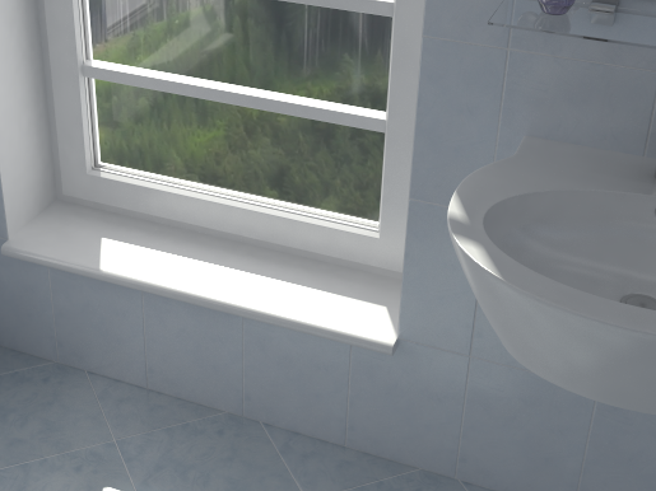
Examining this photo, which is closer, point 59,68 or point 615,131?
point 615,131

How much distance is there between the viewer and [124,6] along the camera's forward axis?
96.7 inches

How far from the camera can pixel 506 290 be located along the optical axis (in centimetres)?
164

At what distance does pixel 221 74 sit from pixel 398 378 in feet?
2.49

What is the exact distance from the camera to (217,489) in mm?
2440

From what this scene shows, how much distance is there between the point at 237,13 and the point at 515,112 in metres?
0.67

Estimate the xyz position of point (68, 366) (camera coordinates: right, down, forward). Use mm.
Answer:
(-645, 302, 2773)

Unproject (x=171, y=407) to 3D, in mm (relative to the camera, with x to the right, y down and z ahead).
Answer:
(-371, 384, 2660)

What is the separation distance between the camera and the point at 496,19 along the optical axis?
1792mm

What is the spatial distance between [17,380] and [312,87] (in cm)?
104

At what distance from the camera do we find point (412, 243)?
224 cm

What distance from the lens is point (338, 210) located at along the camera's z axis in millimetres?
2520

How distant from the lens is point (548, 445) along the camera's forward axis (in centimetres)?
237

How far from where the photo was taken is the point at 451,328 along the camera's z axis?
2307mm

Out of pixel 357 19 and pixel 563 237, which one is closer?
pixel 563 237

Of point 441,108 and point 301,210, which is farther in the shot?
point 301,210

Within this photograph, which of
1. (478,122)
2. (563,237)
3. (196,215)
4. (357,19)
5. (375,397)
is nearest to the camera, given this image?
(563,237)

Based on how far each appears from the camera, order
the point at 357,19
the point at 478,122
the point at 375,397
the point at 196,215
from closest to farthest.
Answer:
the point at 478,122 → the point at 357,19 → the point at 375,397 → the point at 196,215

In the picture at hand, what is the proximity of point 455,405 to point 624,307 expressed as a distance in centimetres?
85

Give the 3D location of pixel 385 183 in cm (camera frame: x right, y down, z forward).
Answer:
(12, -13, 242)

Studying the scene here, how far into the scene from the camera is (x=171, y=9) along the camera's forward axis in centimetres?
242

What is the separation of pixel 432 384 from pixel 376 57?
2.26 ft

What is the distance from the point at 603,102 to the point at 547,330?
51 cm
